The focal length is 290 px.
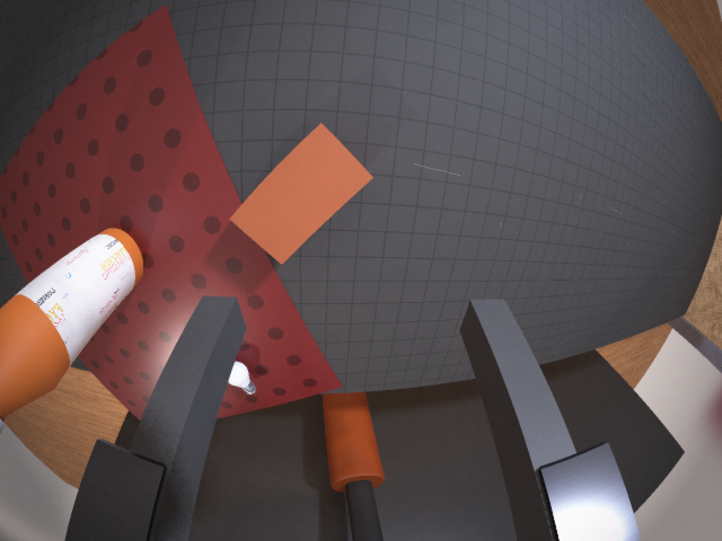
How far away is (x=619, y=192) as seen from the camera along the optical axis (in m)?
0.23

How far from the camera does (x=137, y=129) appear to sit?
14.3 cm

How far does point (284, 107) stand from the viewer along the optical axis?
0.528ft

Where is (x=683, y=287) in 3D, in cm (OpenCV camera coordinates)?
(81.9, 4.4, 38.7)

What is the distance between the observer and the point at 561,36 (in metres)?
0.15

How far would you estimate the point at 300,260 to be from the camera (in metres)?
0.21

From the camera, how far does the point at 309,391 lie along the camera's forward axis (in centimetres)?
27.7

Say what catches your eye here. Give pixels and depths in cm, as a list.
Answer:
- bulb (241, 378): 23.0 cm
- bottle (63, 316): 9.5 cm
- block (300, 194): 15.7 cm

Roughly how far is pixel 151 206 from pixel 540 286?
0.37 m

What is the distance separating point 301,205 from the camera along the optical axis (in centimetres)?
16.1

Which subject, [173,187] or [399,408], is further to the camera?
[399,408]

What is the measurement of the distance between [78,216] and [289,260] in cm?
20.1

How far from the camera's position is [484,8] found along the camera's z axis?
0.14 m

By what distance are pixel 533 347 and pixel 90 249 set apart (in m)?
0.46

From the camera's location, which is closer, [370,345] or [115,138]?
[115,138]

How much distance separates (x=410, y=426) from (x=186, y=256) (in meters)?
0.63

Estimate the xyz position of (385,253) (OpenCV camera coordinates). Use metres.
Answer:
(0.019, -0.013, 0.219)

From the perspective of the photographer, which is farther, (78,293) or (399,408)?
(399,408)
